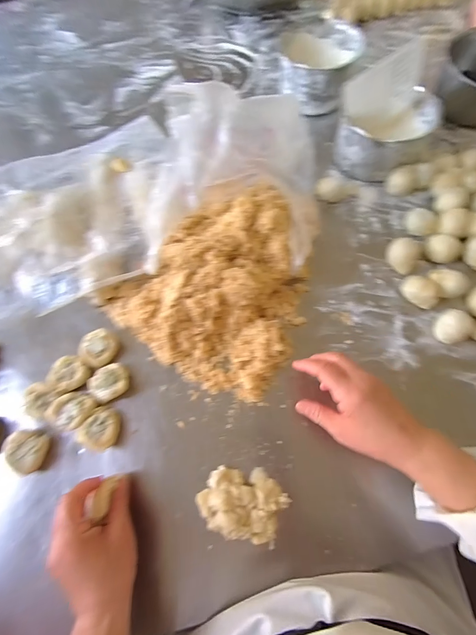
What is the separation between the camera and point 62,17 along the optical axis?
0.750m

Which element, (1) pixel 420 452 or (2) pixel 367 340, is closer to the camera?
(1) pixel 420 452

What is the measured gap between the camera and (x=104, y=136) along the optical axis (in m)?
0.589

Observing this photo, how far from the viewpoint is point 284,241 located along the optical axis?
16.22 inches

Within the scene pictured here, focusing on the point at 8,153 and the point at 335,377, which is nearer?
the point at 335,377

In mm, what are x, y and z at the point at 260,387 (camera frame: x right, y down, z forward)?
(31, 96, 392)

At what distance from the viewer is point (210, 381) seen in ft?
1.328

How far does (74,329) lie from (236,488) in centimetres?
32.7

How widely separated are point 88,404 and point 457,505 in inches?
16.72

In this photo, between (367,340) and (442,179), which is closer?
(367,340)

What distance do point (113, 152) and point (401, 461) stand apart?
64.3 centimetres

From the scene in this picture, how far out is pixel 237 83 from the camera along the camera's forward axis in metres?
0.639

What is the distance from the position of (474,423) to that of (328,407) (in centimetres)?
21.6

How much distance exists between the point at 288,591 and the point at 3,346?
502 mm

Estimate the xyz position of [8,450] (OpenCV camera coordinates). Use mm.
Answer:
(-296, 171, 366)

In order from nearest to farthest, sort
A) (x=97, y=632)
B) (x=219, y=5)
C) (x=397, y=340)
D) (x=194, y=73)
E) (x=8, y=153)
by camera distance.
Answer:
(x=97, y=632) < (x=397, y=340) < (x=8, y=153) < (x=194, y=73) < (x=219, y=5)

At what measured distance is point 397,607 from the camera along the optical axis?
0.937 feet

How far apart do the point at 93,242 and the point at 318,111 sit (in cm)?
50.6

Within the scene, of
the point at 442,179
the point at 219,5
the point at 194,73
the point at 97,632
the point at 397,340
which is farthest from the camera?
the point at 219,5

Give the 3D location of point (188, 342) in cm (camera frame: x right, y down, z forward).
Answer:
(-7.2, 3.6, 41.4)

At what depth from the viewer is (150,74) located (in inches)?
26.06

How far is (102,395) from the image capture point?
39.7cm

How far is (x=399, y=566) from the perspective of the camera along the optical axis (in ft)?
1.190
